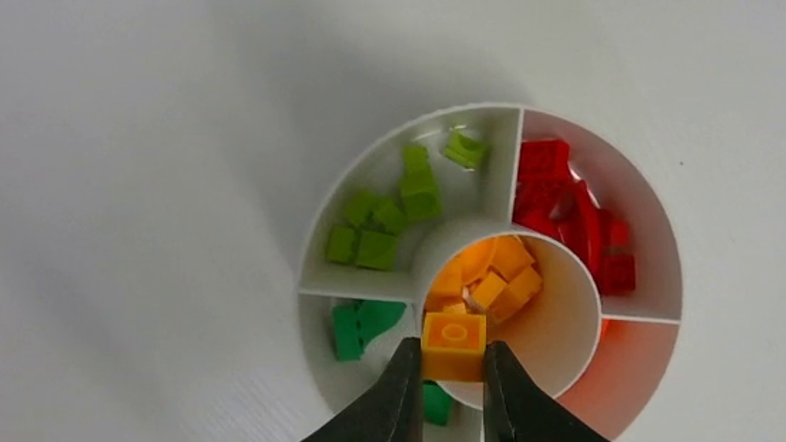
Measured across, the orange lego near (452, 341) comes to 1.5 cm.
